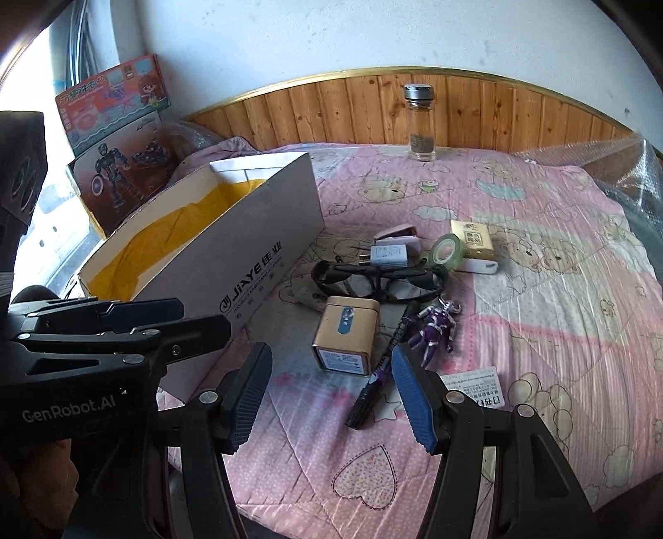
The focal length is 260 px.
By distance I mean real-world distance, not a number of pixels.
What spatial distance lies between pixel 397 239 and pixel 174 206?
1.159 ft

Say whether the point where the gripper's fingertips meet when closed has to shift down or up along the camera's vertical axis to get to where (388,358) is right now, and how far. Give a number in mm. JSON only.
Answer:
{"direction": "down", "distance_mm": 32}

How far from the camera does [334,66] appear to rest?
1.734ft

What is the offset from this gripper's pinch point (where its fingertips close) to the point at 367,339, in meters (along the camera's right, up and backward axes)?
(0.027, -0.010, -0.062)

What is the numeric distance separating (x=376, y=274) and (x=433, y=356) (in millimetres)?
104

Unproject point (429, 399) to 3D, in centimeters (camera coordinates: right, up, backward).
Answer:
(3.3, -4.0, -7.5)

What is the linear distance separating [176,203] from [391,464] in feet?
1.49

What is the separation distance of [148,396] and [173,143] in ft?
3.65

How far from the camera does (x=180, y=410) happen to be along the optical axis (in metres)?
0.06

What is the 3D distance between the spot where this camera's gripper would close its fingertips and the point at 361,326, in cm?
7.3

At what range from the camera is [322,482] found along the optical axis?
0.488ft

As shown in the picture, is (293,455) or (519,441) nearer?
(519,441)

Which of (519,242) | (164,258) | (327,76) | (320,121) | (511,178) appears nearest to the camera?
(519,242)

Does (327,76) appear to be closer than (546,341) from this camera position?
No

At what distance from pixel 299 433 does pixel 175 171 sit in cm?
98.8

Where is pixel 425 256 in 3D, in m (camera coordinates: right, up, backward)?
(0.119, 0.029, -0.304)

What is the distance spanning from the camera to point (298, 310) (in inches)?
10.80

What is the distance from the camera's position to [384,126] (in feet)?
2.03

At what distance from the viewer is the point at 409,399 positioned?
90mm

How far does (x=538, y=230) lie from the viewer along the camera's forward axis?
0.30 m

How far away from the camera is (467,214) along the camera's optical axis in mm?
356

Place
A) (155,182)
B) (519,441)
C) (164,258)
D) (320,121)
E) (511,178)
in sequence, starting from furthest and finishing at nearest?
(155,182) > (320,121) > (511,178) > (164,258) > (519,441)

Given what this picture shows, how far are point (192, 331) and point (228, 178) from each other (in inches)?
15.14

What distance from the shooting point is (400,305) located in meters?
0.26

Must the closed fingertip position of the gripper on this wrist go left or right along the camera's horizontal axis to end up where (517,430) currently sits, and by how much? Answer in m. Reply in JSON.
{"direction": "right", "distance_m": 0.057}

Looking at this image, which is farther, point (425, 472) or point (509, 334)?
point (509, 334)

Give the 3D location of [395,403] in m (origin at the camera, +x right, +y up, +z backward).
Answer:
(0.053, -0.102, -0.188)
